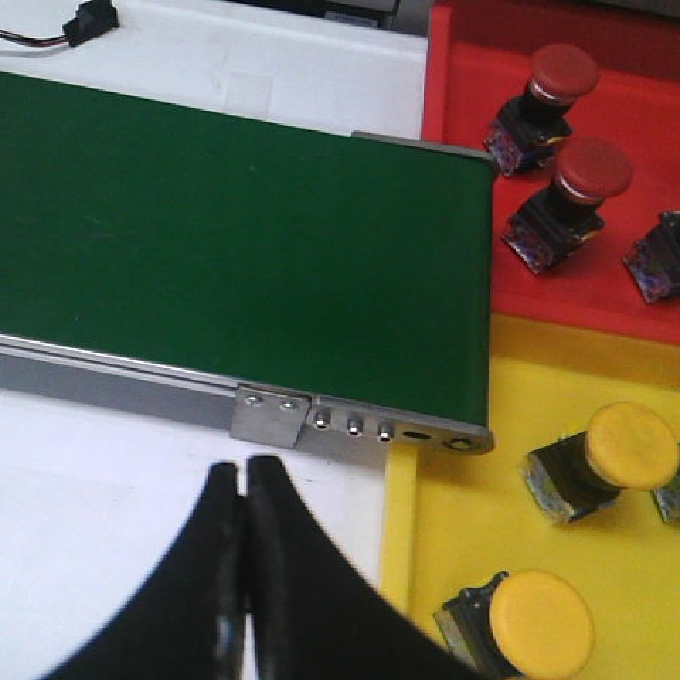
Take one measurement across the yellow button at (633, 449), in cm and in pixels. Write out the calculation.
Actual size ≈ 3.6 cm
Edge pixels: (633, 404), (633, 488)
Apparent size = 488 − 404 = 84 px
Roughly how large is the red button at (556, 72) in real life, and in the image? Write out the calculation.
Actual size ≈ 3.6 cm
Edge pixels: (533, 72), (598, 72)
Apparent size = 598 − 533 = 65 px
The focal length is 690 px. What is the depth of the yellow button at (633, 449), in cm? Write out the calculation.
Depth = focal length × actual size ÷ apparent size = 690 × 3.6 ÷ 84 = 29.6 cm
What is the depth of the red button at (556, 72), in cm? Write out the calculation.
Depth = focal length × actual size ÷ apparent size = 690 × 3.6 ÷ 65 = 38.2 cm
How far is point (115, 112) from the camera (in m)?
0.37
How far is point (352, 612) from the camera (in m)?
0.07
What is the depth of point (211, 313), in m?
0.32
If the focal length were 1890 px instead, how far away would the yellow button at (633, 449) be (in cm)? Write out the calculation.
Depth = focal length × actual size ÷ apparent size = 1890 × 3.6 ÷ 84 = 81.0 cm
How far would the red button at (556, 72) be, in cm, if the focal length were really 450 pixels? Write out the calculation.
Depth = focal length × actual size ÷ apparent size = 450 × 3.6 ÷ 65 = 24.9 cm
